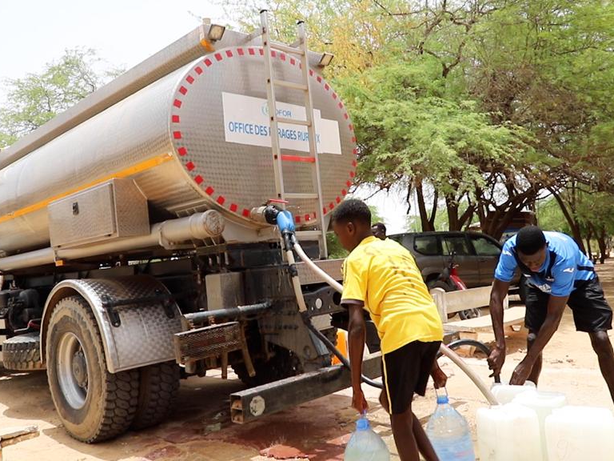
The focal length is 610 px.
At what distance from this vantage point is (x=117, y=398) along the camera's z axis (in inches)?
172

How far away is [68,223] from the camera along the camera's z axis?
5123 millimetres

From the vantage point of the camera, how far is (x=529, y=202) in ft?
61.9

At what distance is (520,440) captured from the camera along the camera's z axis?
2.83 metres

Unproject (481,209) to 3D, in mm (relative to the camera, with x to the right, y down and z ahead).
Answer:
(5322, -646, 18454)

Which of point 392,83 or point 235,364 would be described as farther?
point 392,83

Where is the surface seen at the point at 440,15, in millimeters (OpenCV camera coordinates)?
(2772, -4442, 12539)

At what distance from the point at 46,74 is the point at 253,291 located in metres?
19.9

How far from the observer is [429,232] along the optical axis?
37.8 feet

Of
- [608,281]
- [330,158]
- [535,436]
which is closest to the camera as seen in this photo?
[535,436]

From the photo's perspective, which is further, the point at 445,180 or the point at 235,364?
the point at 445,180

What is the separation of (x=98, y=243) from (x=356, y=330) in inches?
115

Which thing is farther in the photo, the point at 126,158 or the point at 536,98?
the point at 536,98

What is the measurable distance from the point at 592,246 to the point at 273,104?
59632 millimetres

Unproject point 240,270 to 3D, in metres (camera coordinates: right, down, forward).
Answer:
(-0.50, 0.30, 4.55)

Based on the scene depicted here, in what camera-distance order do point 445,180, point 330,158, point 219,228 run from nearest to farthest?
point 219,228 < point 330,158 < point 445,180

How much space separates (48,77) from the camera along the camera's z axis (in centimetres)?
2132

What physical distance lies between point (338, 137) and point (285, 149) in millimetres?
763

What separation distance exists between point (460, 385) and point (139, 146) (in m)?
3.66

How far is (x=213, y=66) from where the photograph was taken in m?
4.35

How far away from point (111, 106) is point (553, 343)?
6425 mm

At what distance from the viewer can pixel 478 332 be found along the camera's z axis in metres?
7.59

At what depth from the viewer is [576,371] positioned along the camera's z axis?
19.6 feet
